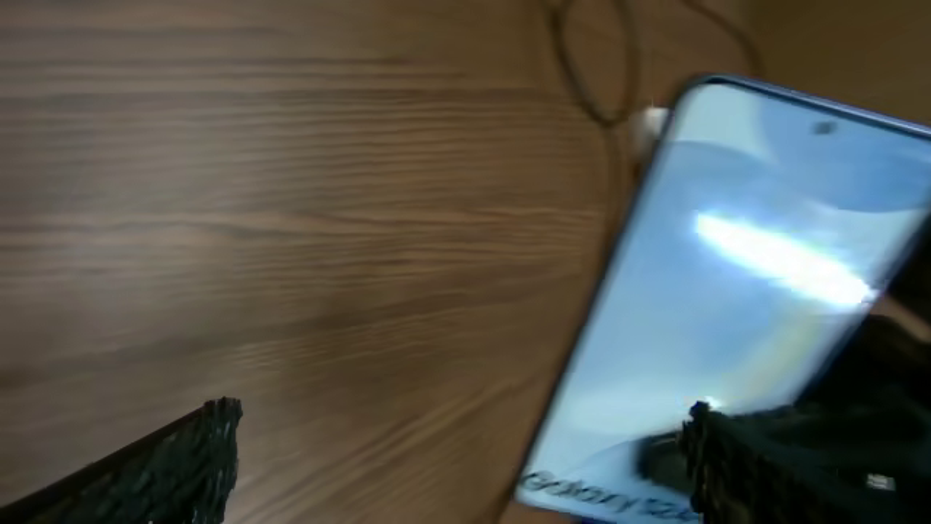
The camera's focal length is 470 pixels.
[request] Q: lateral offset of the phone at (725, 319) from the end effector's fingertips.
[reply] right by 8.0 centimeters
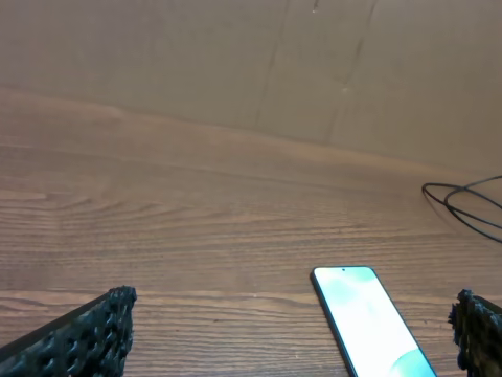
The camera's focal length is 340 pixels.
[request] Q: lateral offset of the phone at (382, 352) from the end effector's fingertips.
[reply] right by 7.3 centimeters
